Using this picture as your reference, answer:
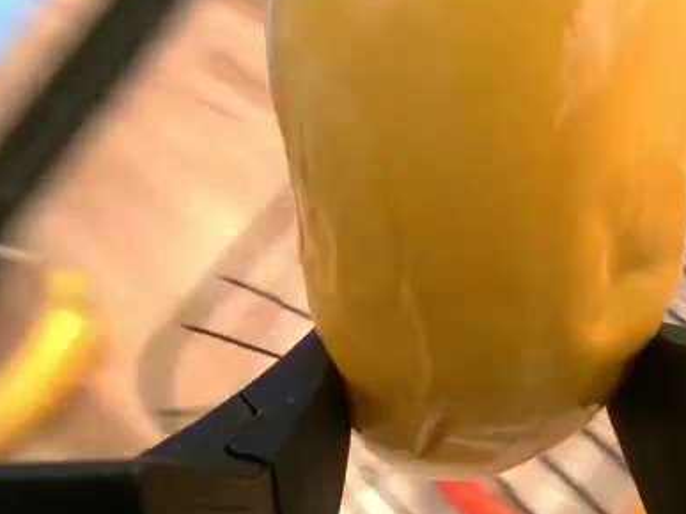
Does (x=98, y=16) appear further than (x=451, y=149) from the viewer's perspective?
Yes

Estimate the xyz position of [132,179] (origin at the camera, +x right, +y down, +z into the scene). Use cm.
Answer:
(-16.4, -6.1, 47.6)

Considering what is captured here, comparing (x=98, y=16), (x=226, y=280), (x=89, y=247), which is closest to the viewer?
(x=226, y=280)

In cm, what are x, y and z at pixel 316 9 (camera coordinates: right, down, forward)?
(-0.3, -2.9, 6.7)

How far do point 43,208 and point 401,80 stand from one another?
0.513 m

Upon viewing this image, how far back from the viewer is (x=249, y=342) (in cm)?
38.8

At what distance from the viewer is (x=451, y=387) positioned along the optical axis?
81 millimetres

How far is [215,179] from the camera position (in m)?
0.440

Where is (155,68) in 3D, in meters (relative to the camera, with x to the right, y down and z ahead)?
(-0.156, -0.159, 0.502)

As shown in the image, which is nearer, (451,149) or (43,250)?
(451,149)

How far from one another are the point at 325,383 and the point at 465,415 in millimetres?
21

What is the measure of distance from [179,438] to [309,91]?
43 millimetres

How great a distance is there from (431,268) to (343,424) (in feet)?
0.121

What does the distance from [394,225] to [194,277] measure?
0.369m

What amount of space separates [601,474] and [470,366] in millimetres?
244

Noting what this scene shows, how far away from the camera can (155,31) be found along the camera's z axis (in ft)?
1.683

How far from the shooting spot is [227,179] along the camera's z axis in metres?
0.435

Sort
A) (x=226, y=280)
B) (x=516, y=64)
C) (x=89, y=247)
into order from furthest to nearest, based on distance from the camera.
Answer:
(x=89, y=247) > (x=226, y=280) > (x=516, y=64)

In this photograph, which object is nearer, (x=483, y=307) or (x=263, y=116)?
(x=483, y=307)

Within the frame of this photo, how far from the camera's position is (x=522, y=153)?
64mm

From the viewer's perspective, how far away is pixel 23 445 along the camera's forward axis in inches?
17.51

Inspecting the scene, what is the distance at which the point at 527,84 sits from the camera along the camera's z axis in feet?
0.198

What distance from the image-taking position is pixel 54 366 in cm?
42.7
